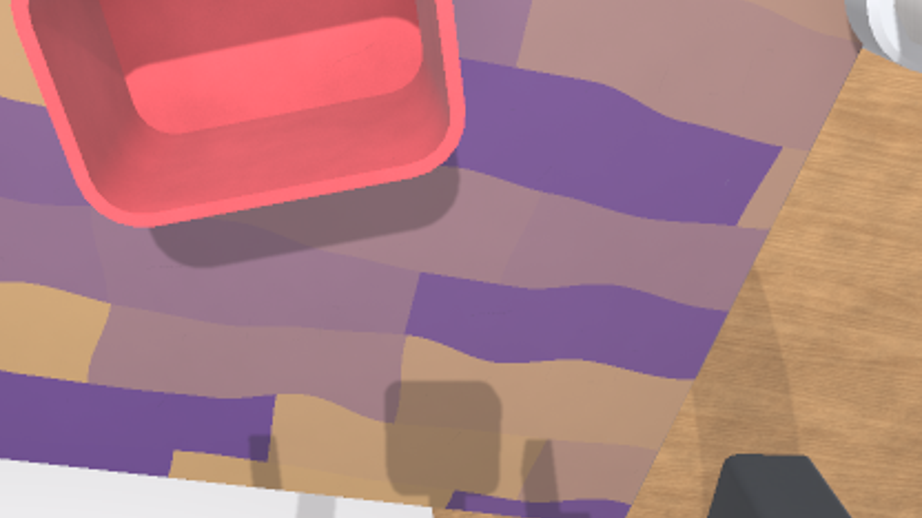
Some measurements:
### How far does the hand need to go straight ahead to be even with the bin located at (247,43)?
10.6 inches.

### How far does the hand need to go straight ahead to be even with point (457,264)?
11.1 inches.

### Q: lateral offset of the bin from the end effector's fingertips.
Left: 1.7 inches.

